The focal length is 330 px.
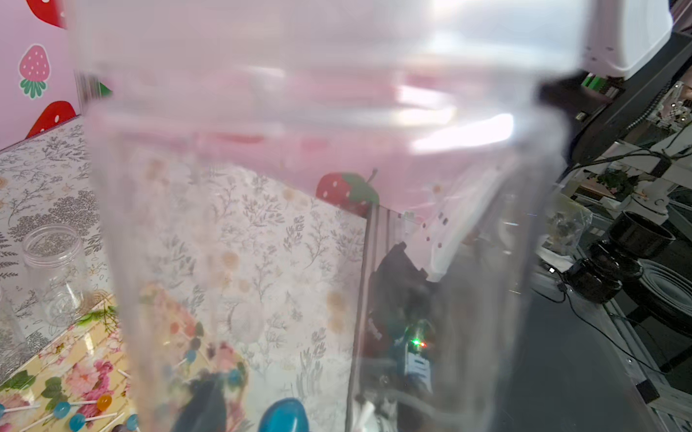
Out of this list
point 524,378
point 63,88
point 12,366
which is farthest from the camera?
point 63,88

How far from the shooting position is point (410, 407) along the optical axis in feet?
0.279

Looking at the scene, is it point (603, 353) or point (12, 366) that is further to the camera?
point (603, 353)

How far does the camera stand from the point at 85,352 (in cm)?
36.9

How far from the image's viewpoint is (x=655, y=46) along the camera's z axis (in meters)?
0.270

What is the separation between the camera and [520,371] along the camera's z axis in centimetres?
56.8

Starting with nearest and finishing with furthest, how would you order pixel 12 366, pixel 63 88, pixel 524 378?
1. pixel 12 366
2. pixel 524 378
3. pixel 63 88

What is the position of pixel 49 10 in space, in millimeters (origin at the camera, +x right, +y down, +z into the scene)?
(-570, -370, 558)

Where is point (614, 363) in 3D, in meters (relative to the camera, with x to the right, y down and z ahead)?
(0.476, 0.246, 0.650)

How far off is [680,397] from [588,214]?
41.7 centimetres

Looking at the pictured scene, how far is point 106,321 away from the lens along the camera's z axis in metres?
0.404

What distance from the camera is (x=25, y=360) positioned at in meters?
0.345

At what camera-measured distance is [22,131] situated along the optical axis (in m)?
0.579

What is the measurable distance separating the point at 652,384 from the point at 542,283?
0.699 ft

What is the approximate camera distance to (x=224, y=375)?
36.6cm

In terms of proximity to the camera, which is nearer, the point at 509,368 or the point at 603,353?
the point at 509,368

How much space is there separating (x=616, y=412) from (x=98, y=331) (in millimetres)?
771

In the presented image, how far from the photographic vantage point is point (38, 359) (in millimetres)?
348

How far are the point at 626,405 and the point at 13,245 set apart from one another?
976mm

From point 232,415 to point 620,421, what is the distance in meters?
0.596

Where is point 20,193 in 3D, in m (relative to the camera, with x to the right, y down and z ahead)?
(-0.547, -0.036, 0.497)

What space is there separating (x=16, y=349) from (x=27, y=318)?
41 millimetres
